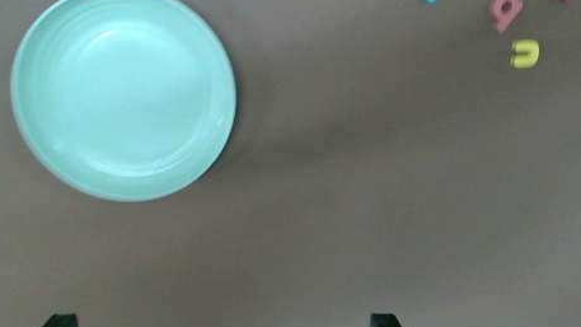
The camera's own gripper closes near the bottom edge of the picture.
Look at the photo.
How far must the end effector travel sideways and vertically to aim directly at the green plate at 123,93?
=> 11.4 cm left, 7.7 cm up
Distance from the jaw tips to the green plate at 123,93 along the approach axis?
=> 30.2 cm
